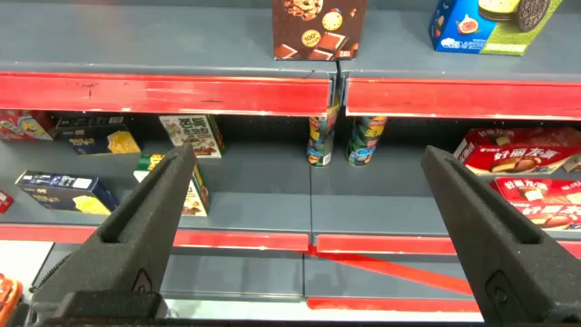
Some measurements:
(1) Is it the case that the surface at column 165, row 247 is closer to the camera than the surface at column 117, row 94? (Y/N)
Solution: Y
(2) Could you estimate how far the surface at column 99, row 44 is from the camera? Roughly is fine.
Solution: Roughly 337 mm.
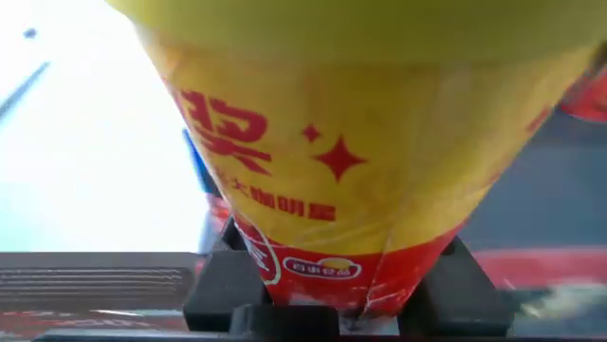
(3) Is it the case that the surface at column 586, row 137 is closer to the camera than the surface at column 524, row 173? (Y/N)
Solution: N
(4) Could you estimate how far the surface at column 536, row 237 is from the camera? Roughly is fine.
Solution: Roughly 321 mm.
